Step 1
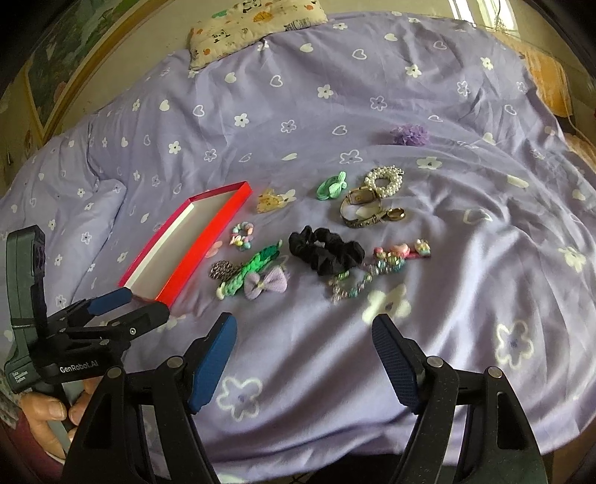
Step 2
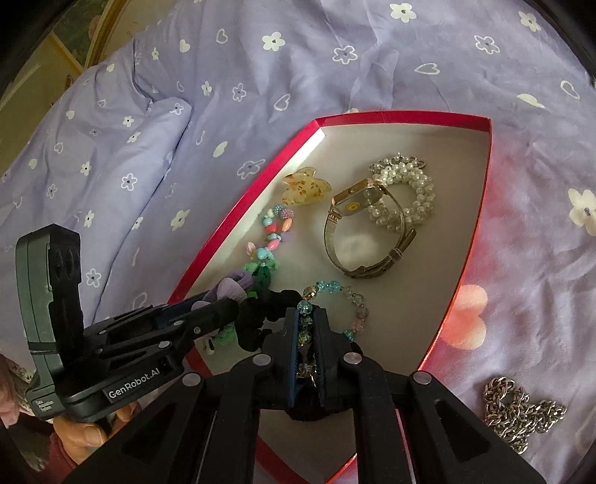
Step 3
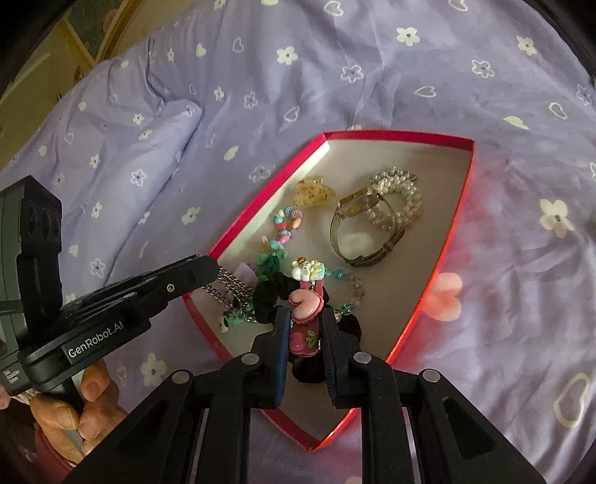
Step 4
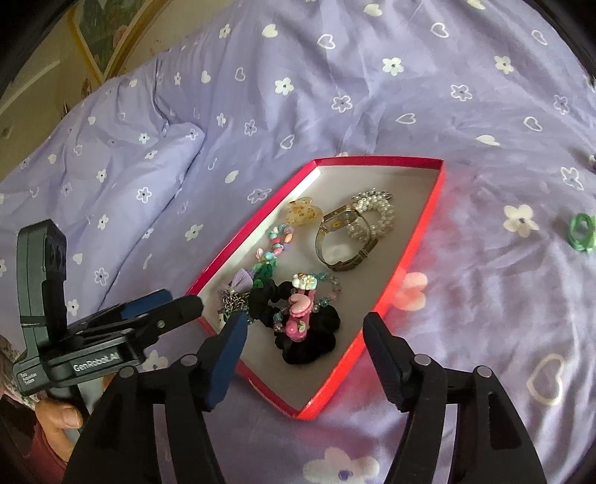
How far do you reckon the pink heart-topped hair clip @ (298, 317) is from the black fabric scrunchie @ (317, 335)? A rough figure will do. approx. 2 centimeters
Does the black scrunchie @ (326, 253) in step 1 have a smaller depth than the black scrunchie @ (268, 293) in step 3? no
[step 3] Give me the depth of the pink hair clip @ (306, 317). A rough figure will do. approx. 12 centimeters
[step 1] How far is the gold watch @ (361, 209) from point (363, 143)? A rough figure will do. approx. 22 centimeters
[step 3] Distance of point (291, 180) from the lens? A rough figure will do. approx. 29 centimeters
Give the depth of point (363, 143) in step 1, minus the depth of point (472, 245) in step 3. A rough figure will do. 28 centimeters
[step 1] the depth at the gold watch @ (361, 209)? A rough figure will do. approx. 29 centimeters
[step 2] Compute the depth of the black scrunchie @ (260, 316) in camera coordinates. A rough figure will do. approx. 14 centimeters
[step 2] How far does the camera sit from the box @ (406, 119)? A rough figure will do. approx. 18 centimeters
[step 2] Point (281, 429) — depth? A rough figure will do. approx. 11 centimeters
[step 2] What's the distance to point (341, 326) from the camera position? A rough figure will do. approx. 13 centimeters
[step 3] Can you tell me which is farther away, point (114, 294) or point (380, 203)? point (380, 203)
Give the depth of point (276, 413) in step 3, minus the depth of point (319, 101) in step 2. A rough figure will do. -17 centimeters
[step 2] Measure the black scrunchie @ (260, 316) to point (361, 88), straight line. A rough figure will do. approx. 32 centimeters
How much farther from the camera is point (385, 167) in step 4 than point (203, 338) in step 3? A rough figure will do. 7 centimeters
